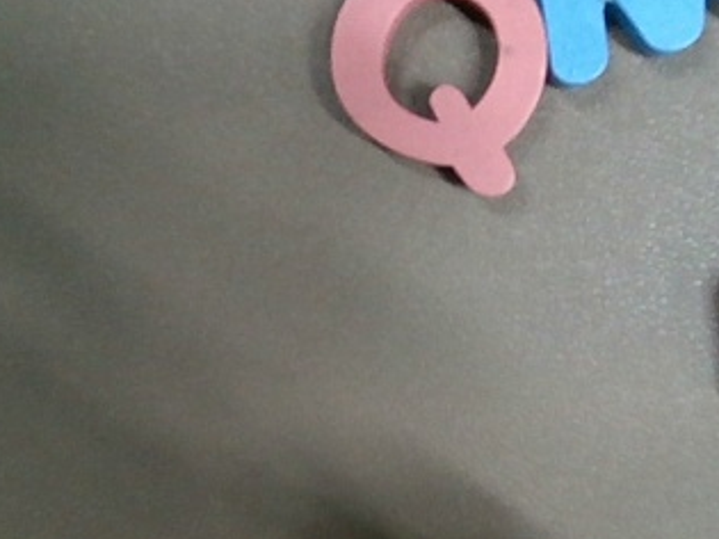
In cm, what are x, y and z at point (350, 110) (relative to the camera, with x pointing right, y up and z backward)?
(-0.1, 2.4, -13.7)

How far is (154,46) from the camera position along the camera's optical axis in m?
0.146

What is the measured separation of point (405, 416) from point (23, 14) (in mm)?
89

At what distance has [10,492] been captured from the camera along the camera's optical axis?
6.09 inches

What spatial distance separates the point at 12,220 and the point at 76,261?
12mm

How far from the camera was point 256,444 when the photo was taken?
150 millimetres

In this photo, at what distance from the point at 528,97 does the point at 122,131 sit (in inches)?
2.57

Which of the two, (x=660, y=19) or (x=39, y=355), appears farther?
(x=39, y=355)

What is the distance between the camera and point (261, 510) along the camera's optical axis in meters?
0.151

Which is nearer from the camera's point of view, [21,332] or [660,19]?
[660,19]

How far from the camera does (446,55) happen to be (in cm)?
14.2

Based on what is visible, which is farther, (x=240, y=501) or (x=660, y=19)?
(x=240, y=501)

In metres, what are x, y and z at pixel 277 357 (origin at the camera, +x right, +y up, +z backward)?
(-0.013, -0.015, -0.149)

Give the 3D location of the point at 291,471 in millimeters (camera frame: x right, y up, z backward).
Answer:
(-11, -35, -150)

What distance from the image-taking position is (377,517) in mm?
150

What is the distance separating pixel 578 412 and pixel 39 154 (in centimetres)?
9.8

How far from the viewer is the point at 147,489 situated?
15.3cm

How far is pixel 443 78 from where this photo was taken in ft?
0.468

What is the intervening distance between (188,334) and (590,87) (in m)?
0.077

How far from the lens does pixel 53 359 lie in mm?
152

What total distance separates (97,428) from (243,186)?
0.158 feet
